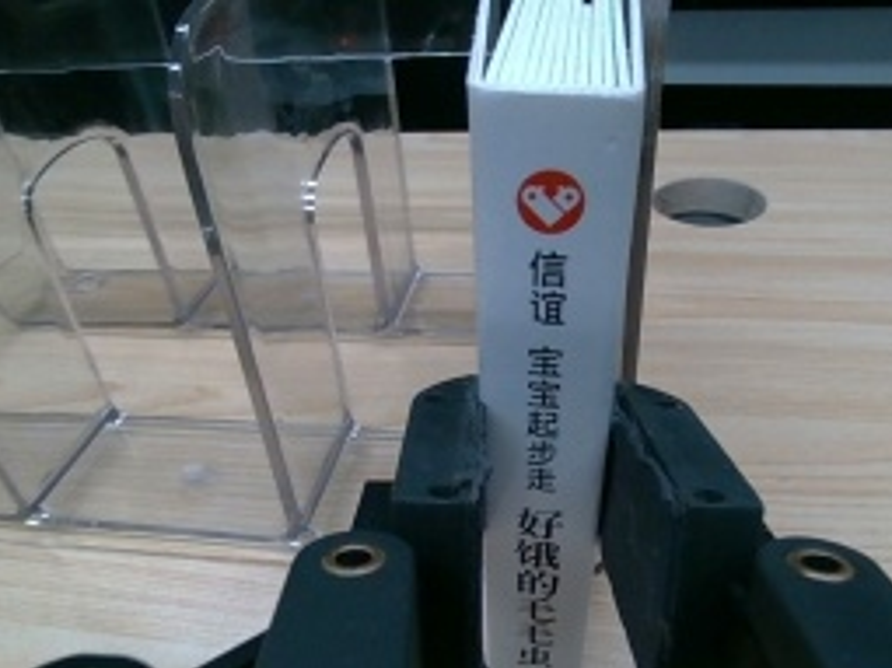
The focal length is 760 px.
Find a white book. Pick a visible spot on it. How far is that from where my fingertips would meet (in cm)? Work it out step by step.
Where the fingertips would meet: pixel (541, 463), depth: about 11.2 cm
White book: pixel (557, 82), depth: about 7.0 cm
Forward = object depth - fingertip depth = 7.0 - 11.2 = -4.2 cm
Right of the fingertips: about -0.2 cm
Down from the fingertips: about -3.8 cm
Total distance = sqrt(forward^2 + right^2 + down^2) = sqrt((-4.2)^2 + (-0.2)^2 + (-3.8)^2) = 5.7 cm
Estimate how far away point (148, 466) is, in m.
0.231
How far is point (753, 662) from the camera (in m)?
0.073
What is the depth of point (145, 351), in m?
0.282
